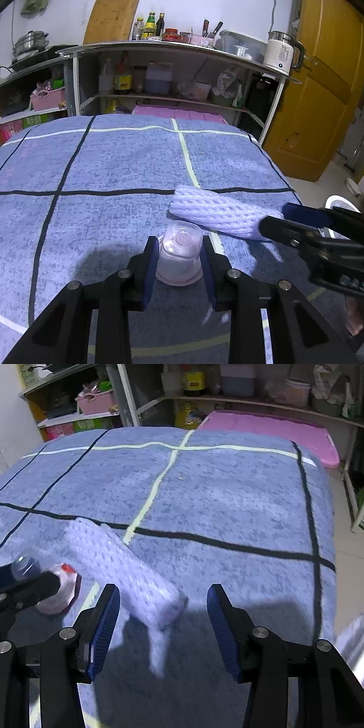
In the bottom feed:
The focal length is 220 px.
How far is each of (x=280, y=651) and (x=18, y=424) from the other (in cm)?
147.9

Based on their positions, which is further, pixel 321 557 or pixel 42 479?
pixel 42 479

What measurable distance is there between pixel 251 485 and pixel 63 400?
4.124 ft

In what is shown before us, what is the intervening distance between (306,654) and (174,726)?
83mm

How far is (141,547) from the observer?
0.599 feet

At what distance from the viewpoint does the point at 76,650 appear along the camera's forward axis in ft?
0.226

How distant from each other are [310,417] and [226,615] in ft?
3.476

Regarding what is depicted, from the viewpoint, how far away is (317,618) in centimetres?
12.5

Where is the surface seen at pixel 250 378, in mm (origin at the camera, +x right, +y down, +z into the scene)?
(313, -711, 729)

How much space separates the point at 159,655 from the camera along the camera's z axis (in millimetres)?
125

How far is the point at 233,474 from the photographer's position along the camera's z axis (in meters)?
0.228

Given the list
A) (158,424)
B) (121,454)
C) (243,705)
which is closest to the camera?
(243,705)

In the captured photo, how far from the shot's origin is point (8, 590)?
0.106 metres

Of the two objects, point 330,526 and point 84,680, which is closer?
point 84,680

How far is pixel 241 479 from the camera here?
0.729 ft

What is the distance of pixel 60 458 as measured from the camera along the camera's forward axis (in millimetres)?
334

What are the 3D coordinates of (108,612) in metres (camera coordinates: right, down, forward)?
(-0.033, 0.030, 0.094)

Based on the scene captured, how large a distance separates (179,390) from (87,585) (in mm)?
1081

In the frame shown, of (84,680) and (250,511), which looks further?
(250,511)

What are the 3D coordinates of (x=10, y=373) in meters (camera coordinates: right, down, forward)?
(-0.933, -0.960, 0.670)

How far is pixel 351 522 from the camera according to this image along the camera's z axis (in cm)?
79.4

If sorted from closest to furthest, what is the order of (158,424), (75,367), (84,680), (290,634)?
(84,680) → (290,634) → (75,367) → (158,424)

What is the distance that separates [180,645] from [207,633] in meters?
0.018
